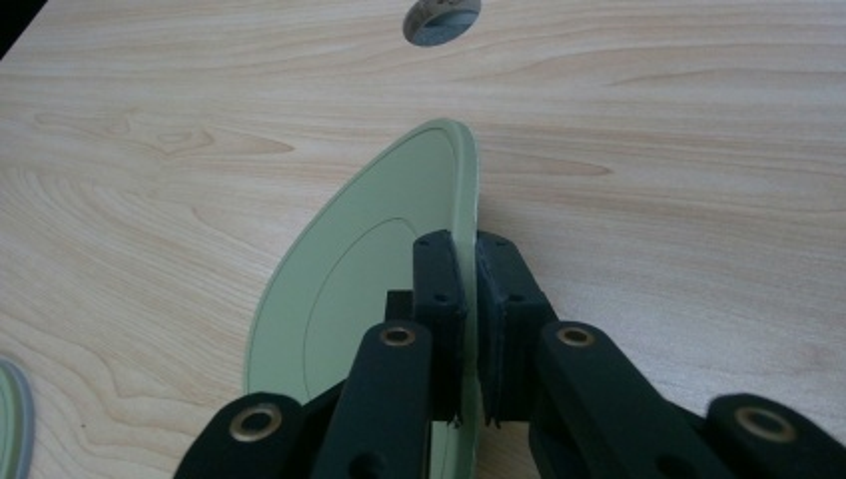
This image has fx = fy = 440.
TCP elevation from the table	7 cm.
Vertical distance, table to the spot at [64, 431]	0 cm.
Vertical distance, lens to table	17 cm.
